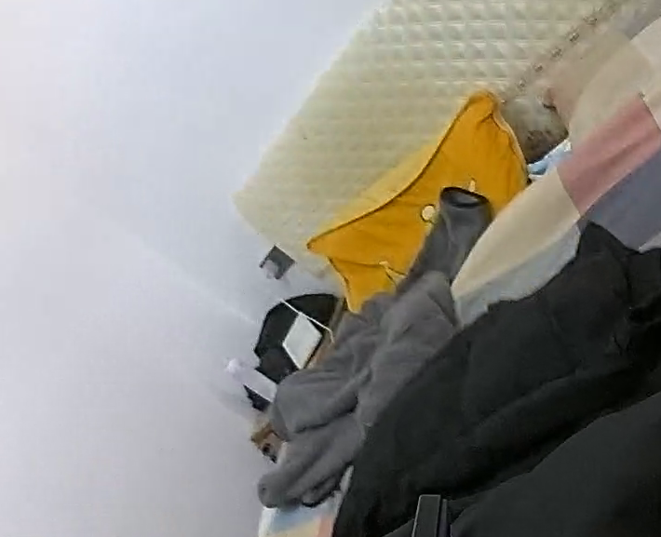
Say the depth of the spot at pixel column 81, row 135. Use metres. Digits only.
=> 1.83
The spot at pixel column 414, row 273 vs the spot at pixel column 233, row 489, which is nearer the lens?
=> spot at pixel column 414, row 273
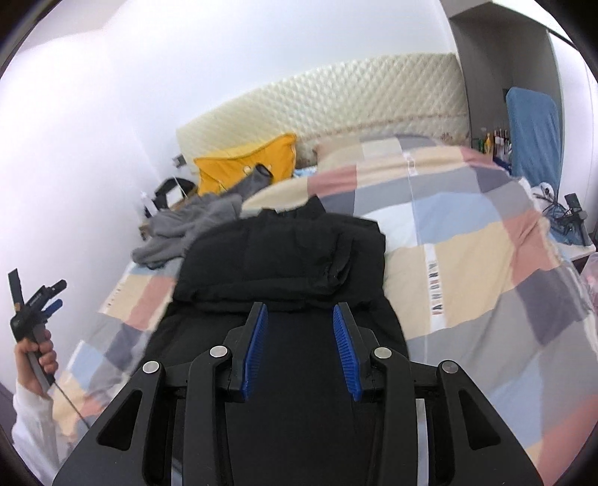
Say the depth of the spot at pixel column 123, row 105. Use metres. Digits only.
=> 1.16
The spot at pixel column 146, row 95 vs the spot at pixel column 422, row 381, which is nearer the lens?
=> spot at pixel column 422, row 381
